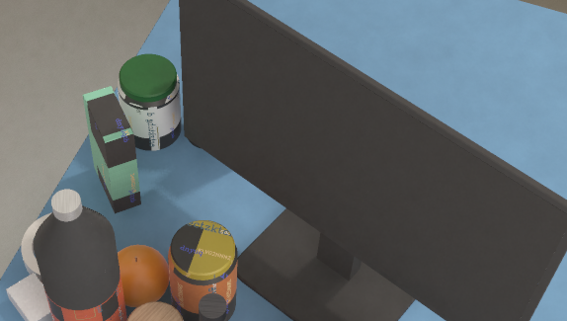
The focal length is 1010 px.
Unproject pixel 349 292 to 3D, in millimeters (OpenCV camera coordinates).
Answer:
(87, 176, 1341)

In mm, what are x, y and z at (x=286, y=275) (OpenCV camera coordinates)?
(5, 153, 1352)

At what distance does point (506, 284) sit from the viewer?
1098 mm

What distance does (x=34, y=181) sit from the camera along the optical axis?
2484 mm

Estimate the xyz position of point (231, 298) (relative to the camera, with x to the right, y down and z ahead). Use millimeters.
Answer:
(-65, 174, 1275)

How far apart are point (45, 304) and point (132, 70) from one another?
34.0 centimetres

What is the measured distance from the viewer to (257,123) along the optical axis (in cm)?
122.7

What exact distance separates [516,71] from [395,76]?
0.196m

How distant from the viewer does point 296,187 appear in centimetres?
126.2

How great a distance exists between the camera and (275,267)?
4.455 ft

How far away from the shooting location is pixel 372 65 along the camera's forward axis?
1595mm

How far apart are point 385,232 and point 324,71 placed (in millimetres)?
232

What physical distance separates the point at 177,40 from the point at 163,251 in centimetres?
38.9

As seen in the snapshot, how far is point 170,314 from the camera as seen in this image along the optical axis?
118.7 centimetres

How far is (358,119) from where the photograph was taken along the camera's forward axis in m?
1.082

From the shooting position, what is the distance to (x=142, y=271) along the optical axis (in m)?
1.272
